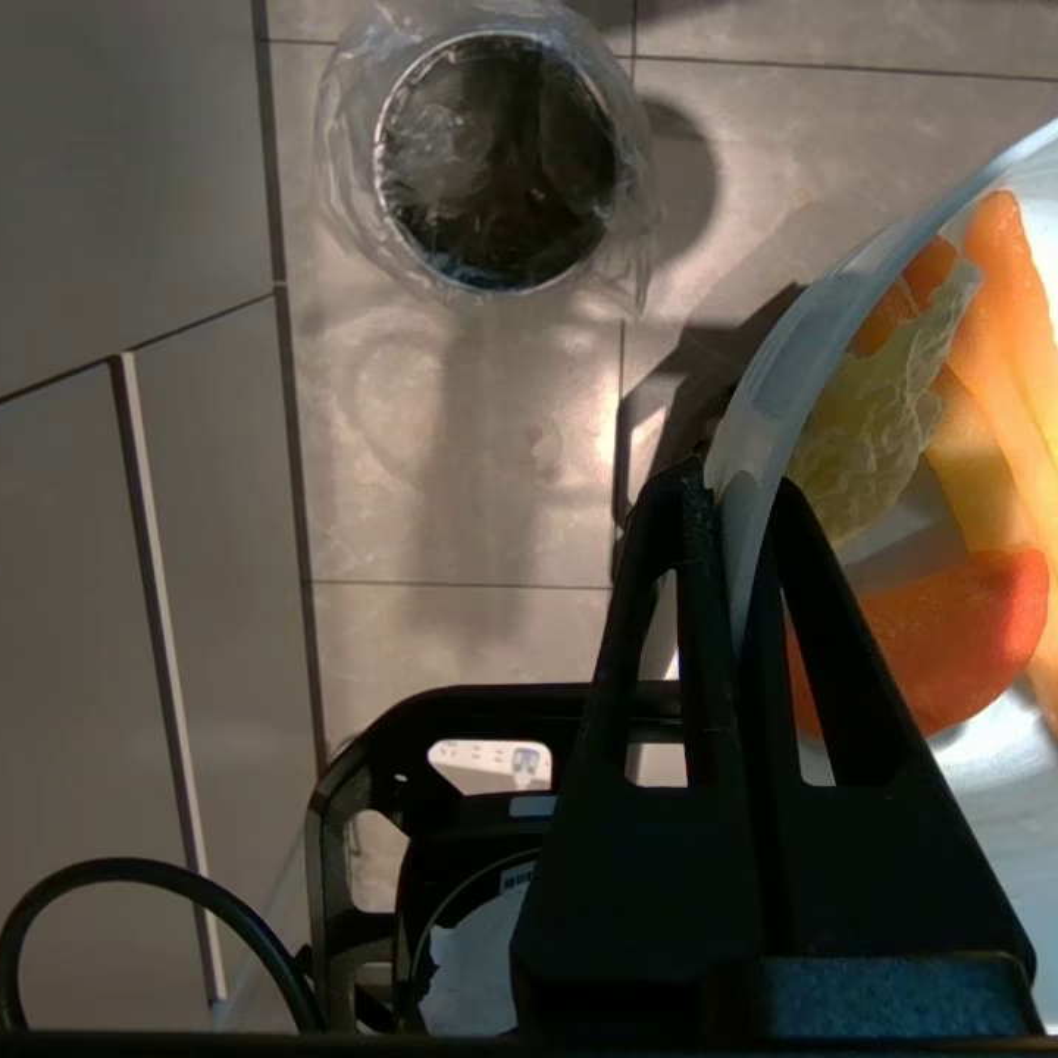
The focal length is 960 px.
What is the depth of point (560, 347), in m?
1.07
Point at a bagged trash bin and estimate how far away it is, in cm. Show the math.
Location: (482, 127)
Opposite edges: (314, 144), (649, 157)
Apparent span = √((649 - 314)² + (157 - 144)²) = 335 px
Actual span ≈ 25.9 cm
Depth = focal length · actual span / apparent span = 960 · 25.9 / 335 = 74.2 cm
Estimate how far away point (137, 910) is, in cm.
69.9
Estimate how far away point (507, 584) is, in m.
1.18
